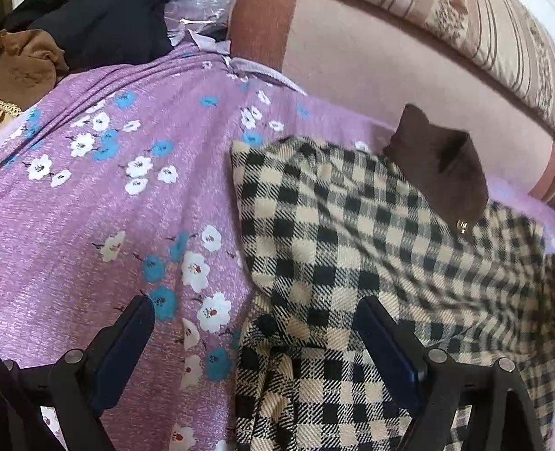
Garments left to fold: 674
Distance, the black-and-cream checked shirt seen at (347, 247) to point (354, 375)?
Approx. 3.4 inches.

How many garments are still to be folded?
674 garments

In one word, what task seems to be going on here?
Folding

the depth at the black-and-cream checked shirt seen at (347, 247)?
Approx. 6.9 inches.

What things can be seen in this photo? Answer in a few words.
Checked garment, floral bedsheet, headboard, dark cloth, gripper fingers

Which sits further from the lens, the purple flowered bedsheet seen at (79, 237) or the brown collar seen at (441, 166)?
The brown collar.

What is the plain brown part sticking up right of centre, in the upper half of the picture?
It looks like the brown collar of a checked garment.

